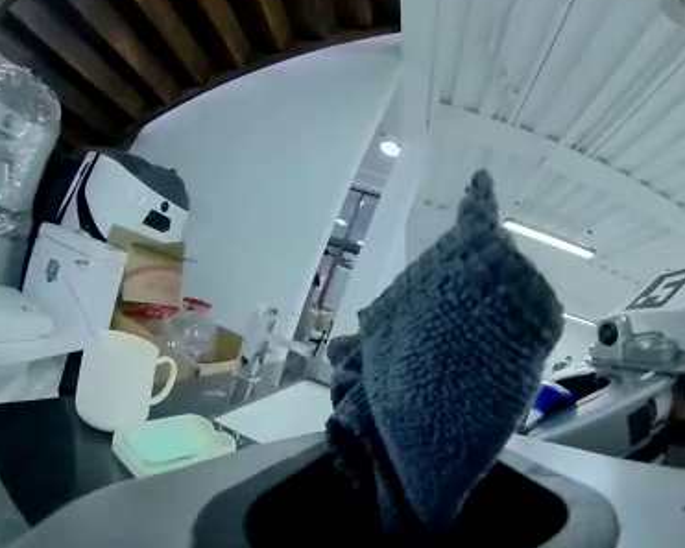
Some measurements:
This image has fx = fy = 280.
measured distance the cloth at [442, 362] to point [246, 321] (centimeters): 145
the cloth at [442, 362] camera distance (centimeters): 5
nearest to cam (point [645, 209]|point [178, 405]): point [178, 405]
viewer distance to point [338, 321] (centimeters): 222
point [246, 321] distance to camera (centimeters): 139
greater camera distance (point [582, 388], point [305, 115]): point [305, 115]
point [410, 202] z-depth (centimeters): 221
